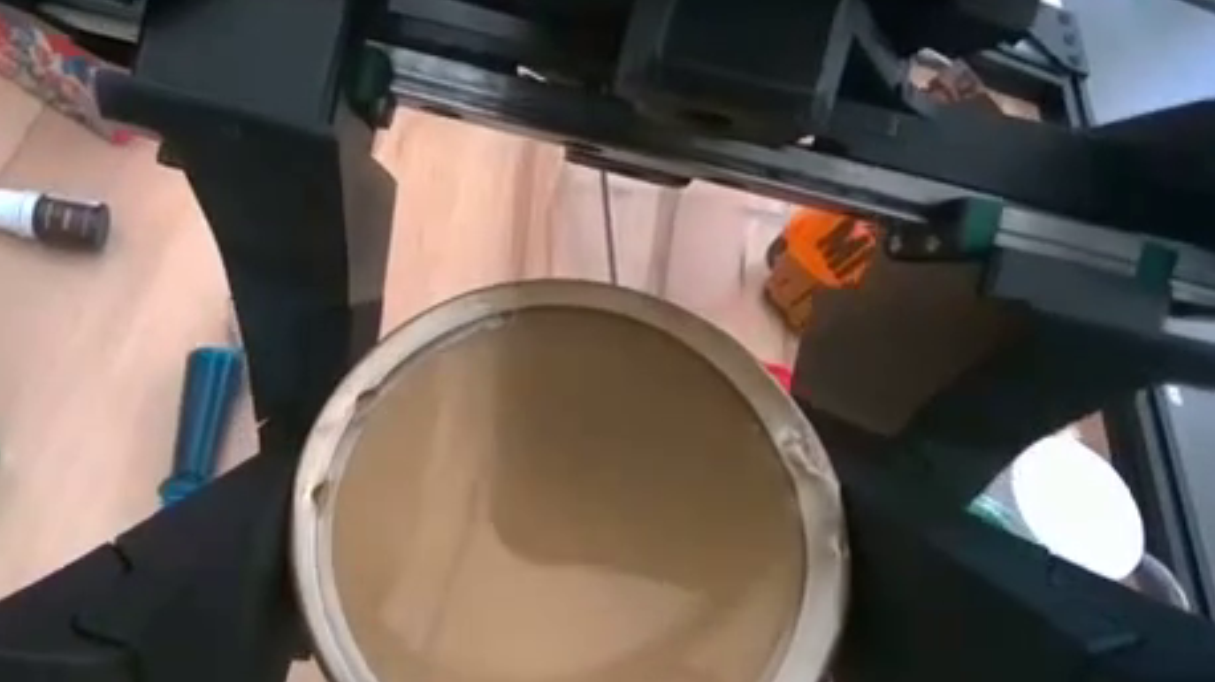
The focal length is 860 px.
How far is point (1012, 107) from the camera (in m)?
0.54
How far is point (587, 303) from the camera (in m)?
0.10
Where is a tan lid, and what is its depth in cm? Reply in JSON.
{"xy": [574, 555], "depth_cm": 9.6}
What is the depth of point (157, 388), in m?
0.32
